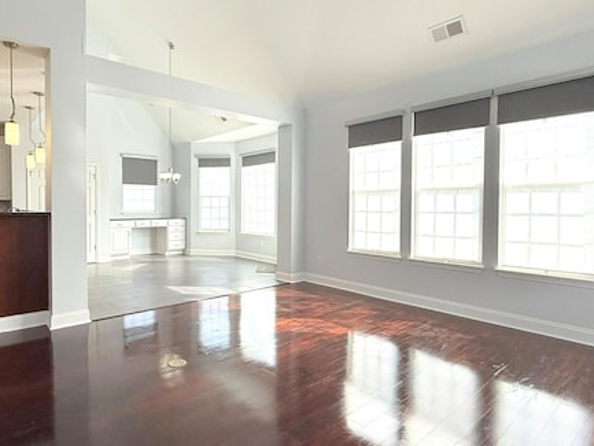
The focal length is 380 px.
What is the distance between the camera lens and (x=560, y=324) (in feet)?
12.8

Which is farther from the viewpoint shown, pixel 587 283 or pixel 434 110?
pixel 434 110

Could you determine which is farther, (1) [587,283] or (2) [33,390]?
(1) [587,283]

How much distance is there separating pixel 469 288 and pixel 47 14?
203 inches

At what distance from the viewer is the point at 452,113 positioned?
14.8ft

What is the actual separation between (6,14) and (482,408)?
4.73 meters

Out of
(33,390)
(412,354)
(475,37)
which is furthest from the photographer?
(475,37)

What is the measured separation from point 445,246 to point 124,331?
12.1 ft

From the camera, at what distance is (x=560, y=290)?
3.89m

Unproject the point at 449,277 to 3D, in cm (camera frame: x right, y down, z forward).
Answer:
(170, 62, 463)

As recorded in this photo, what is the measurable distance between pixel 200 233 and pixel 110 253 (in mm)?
2167

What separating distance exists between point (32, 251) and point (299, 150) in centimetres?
401

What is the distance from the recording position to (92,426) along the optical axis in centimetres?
191

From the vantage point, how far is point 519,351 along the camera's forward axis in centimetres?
347

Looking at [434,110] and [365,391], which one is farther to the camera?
[434,110]

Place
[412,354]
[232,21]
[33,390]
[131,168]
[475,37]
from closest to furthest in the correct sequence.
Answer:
[33,390] → [412,354] → [475,37] → [232,21] → [131,168]

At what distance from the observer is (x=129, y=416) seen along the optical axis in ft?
6.65

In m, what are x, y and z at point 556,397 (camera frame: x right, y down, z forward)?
(1.61, 1.10, 2.68)

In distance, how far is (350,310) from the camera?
14.9 ft

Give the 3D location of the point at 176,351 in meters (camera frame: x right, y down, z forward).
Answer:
(-1.01, 1.06, 3.01)

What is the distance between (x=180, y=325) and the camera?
3673 millimetres

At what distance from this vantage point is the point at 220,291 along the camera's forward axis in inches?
206

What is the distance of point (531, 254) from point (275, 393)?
3.04m
